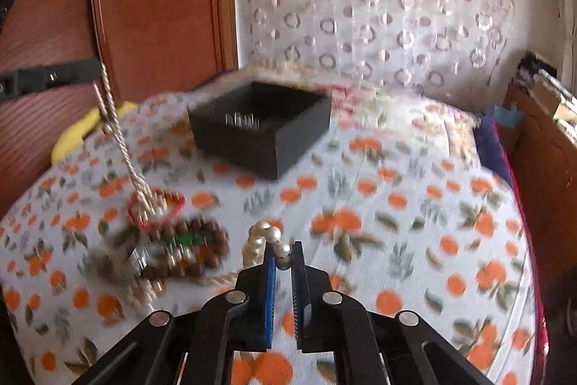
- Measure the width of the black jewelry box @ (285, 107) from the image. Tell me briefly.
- The estimated width of the black jewelry box @ (285, 107) is 15.3 centimeters.
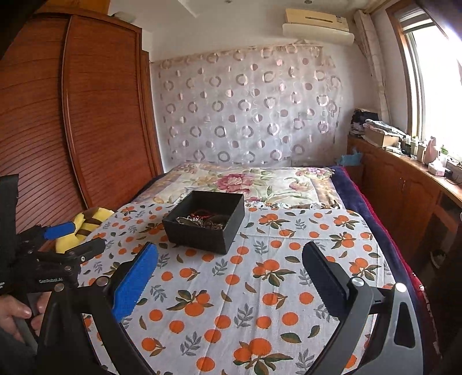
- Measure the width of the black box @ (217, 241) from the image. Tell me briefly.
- The estimated width of the black box @ (217, 241) is 14.3 centimeters.
